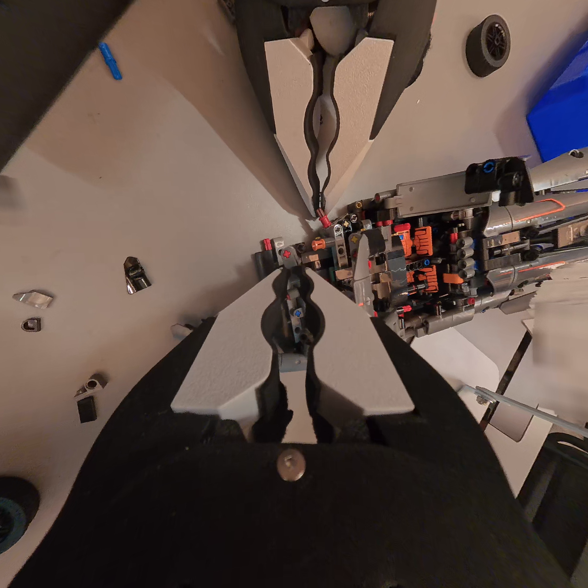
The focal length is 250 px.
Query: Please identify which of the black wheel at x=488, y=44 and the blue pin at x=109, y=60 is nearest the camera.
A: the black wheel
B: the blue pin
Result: B
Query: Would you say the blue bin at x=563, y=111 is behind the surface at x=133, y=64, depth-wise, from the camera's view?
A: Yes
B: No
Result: A
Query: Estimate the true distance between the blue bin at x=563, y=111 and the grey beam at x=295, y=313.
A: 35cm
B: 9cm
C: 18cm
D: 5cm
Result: A
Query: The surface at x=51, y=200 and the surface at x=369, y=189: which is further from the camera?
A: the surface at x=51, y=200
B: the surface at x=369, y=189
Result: B
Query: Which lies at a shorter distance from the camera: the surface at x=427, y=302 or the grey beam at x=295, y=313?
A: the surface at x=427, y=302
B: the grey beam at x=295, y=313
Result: B
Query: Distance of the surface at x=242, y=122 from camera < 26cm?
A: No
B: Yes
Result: B
